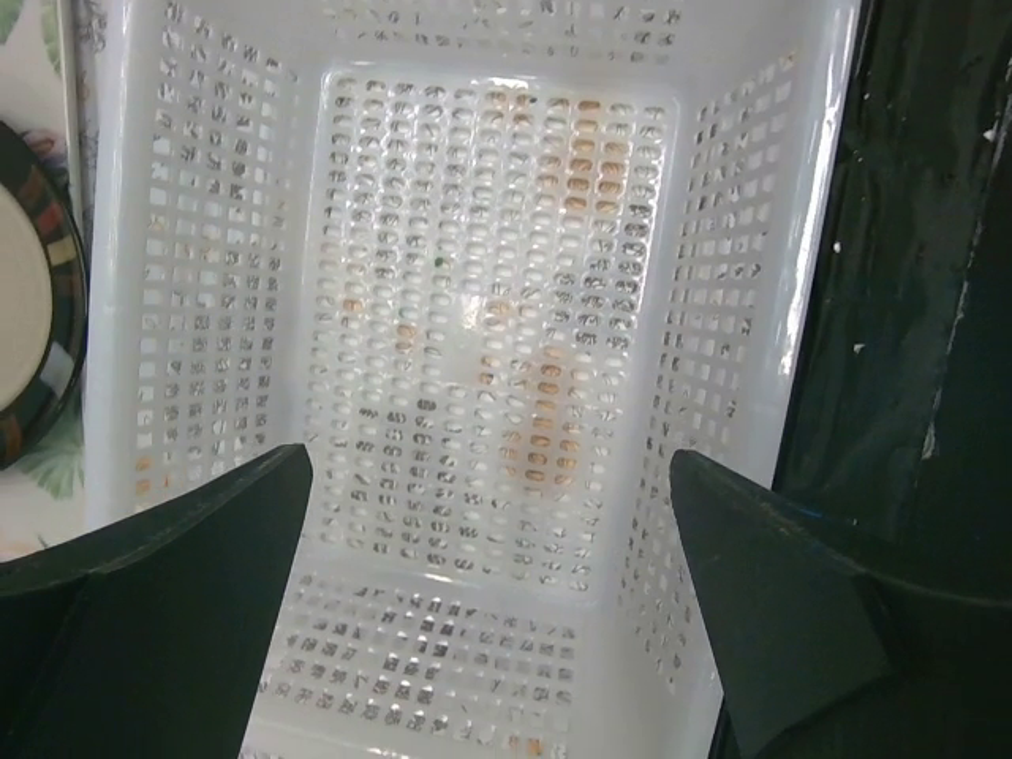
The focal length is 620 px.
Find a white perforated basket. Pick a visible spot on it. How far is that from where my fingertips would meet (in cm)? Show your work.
Where the fingertips would meet: pixel (487, 460), depth ≈ 14.9 cm
White perforated basket: pixel (483, 249), depth ≈ 32.8 cm
Ahead = object depth − fingertip depth = 32.8 − 14.9 = 17.9 cm
Right of the fingertips ≈ -0.4 cm
Down from the fingertips ≈ -9.0 cm
Straight-line distance = √(ahead² + right² + down²) = √(17.9² + (-0.4)² + (-9.0)²) = 20.0 cm
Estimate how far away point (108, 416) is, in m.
0.247
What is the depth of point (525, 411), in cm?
33.4
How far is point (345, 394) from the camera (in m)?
0.350
